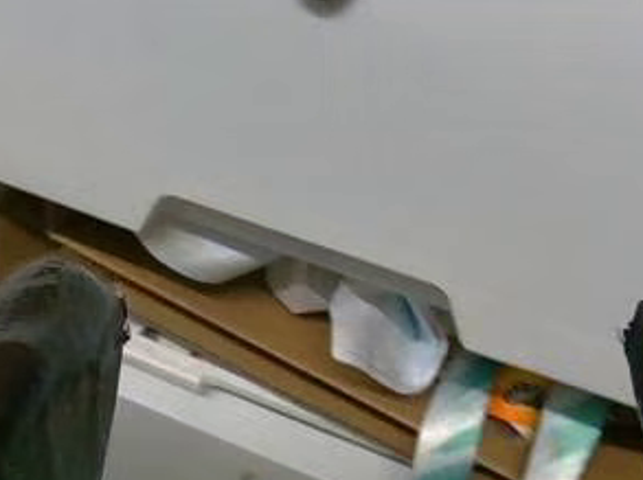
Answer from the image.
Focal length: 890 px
[request] camera to the surface at <266, 134> longer than camera to the surface at <341, 437>? Yes or no?
[reply] No
[request] Of the surface at <587, 318> and the ribbon near <486, 448>, which has the smaller depth? Use a full sentence.
[reply] In the comparison between the surface at <587, 318> and the ribbon near <486, 448>, the closer to the camera is the surface at <587, 318>.
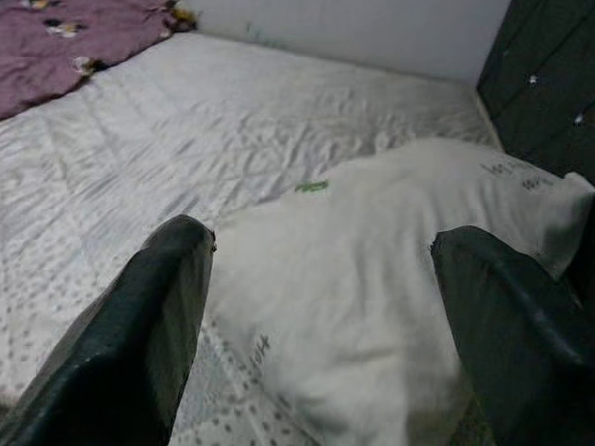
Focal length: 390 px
[request] camera to the surface at <469, 118> longer than camera to the surface at <391, 332>? Yes or no?
[reply] Yes
[request] Of the pillow near <390, 282> and the surface at <132, 105>, which has the smaller depth? Use a full sentence.
[reply] In the comparison between the pillow near <390, 282> and the surface at <132, 105>, the closer to the camera is the pillow near <390, 282>.
